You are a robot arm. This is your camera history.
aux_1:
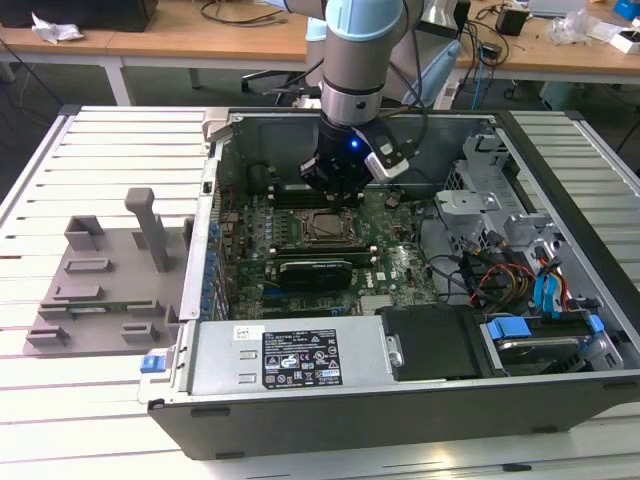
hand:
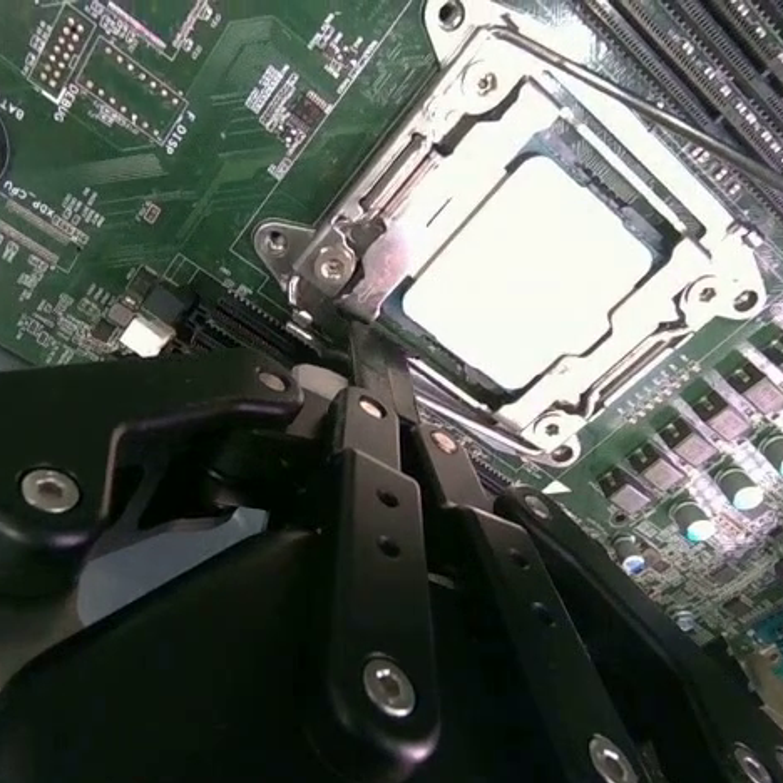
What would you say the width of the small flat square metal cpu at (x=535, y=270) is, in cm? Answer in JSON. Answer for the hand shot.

{"answer_cm": 4.4}

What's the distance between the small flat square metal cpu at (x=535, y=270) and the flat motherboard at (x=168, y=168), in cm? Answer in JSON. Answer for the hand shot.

{"answer_cm": 8.3}

